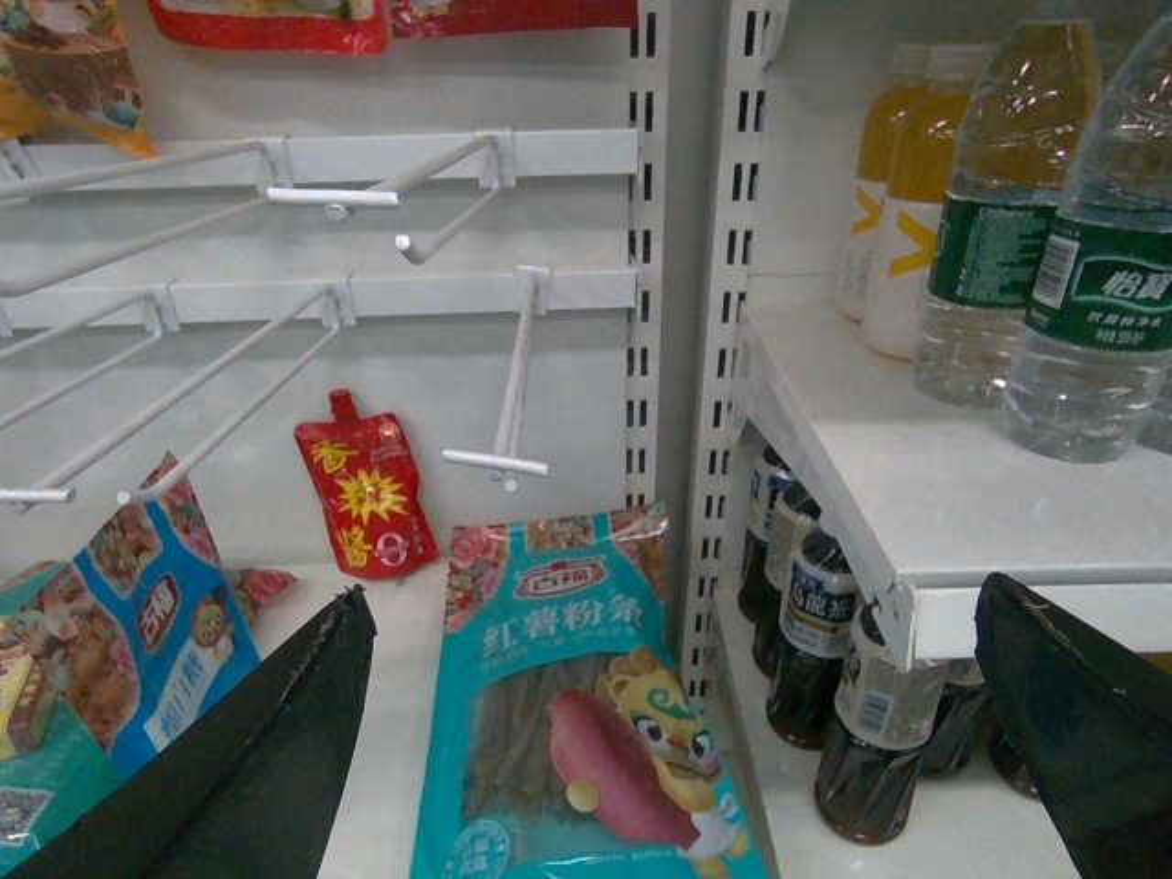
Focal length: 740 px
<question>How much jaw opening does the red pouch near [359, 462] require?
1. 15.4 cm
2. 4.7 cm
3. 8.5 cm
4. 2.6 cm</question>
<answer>3. 8.5 cm</answer>
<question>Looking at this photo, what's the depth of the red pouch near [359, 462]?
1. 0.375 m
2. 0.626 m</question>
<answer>2. 0.626 m</answer>
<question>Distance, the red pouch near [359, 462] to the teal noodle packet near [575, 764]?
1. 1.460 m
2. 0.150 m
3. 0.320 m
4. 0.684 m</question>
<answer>3. 0.320 m</answer>
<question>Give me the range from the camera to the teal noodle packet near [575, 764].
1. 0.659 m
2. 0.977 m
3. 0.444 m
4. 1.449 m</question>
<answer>3. 0.444 m</answer>
